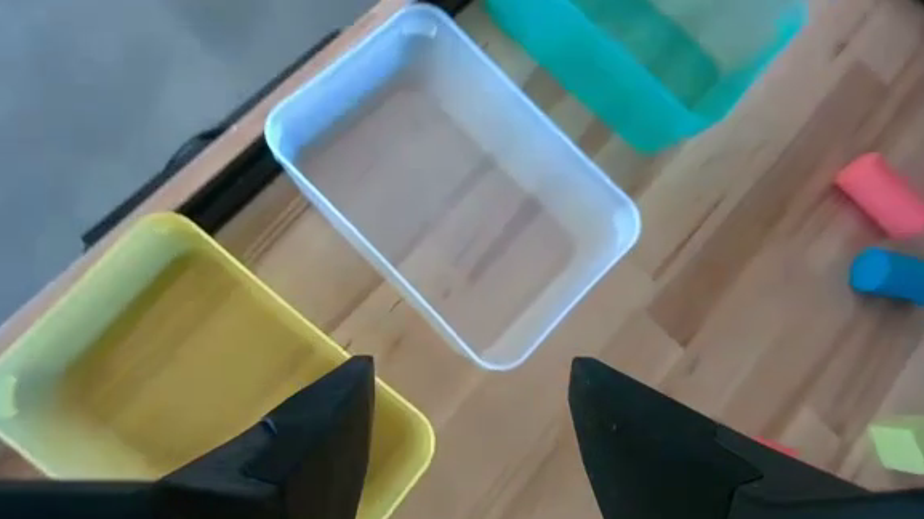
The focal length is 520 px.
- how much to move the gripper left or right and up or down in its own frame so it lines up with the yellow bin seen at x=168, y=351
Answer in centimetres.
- In the end effector's frame, pointing the fingers straight at the yellow bin seen at x=168, y=351 calls for a shift of 17 cm to the left and 8 cm down.
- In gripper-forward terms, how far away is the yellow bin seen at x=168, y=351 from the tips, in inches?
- 7 in or so.
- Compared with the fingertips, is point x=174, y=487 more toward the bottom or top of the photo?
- Point x=174, y=487 is nearer the bottom of the photo than the fingertips.
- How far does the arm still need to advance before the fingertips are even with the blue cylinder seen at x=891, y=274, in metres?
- 0.23 m.
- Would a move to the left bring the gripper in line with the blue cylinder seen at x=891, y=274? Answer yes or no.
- no
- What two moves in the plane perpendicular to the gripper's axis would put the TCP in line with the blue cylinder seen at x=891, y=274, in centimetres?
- Move 30 cm to the right and 5 cm down.
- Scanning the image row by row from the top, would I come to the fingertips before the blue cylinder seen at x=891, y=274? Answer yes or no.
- No.
